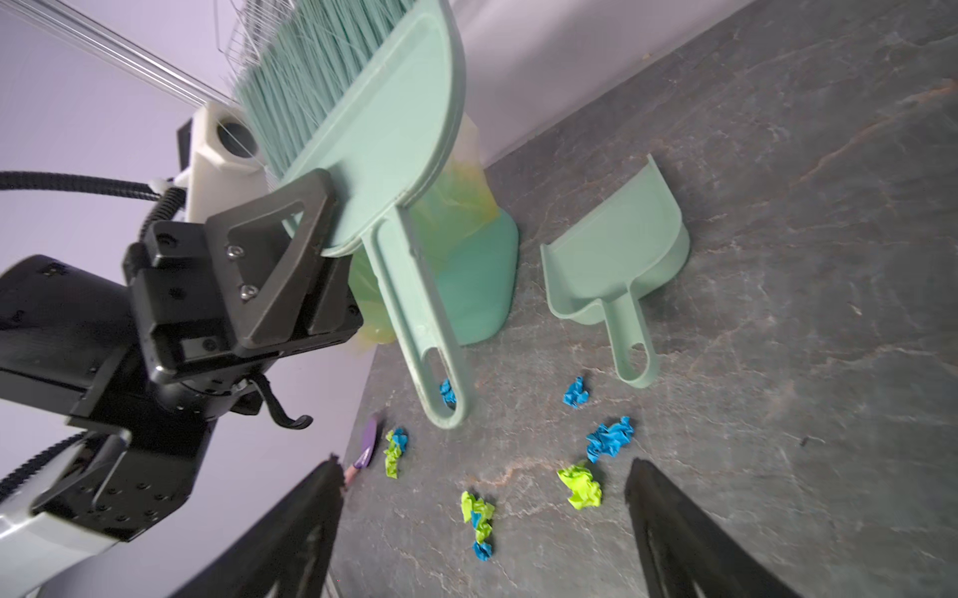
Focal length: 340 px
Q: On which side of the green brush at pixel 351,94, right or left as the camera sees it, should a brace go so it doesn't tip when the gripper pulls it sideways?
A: right
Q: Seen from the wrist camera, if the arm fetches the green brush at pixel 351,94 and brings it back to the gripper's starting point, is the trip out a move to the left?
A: yes
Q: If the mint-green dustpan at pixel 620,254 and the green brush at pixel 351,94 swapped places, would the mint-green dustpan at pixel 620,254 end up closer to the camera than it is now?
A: yes
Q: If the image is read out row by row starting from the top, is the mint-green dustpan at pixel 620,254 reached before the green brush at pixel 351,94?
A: no
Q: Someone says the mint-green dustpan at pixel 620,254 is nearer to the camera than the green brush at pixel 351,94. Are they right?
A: no
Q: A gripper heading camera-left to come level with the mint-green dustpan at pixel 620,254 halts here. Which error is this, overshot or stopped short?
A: overshot
